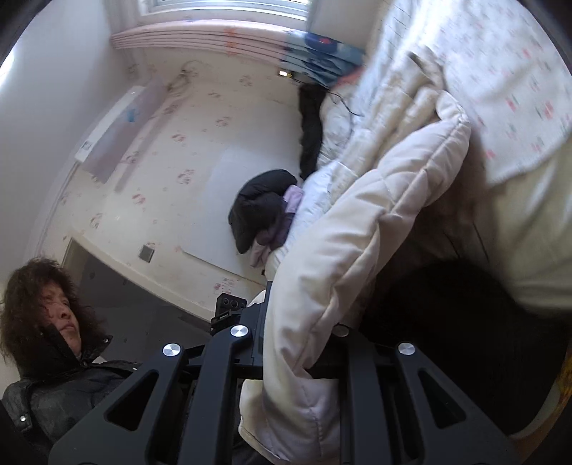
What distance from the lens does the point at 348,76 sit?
1.00 metres

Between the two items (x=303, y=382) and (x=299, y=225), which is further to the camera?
(x=299, y=225)

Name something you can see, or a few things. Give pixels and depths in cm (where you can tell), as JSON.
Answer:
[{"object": "cherry-print quilt", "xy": [518, 72]}, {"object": "black garment", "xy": [261, 211], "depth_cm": 88.5}]

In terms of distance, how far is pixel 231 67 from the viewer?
1.35m

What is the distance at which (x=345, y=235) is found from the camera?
0.09 meters

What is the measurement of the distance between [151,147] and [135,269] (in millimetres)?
886

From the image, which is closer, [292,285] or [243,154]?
[292,285]

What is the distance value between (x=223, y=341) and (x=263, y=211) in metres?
0.82

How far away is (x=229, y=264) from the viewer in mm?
1169

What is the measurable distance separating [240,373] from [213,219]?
123.0 cm

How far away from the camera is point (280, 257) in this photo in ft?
2.79

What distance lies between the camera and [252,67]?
4.286 ft

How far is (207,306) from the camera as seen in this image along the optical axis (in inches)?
43.25

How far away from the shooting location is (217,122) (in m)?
1.45

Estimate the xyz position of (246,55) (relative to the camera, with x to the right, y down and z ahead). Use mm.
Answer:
(-247, -1154, 1077)

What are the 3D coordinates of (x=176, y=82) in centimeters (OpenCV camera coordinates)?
(-99.3, -139.1, 150.8)

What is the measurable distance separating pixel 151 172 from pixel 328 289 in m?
1.57

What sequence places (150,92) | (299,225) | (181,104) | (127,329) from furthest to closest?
(127,329) → (181,104) → (150,92) → (299,225)
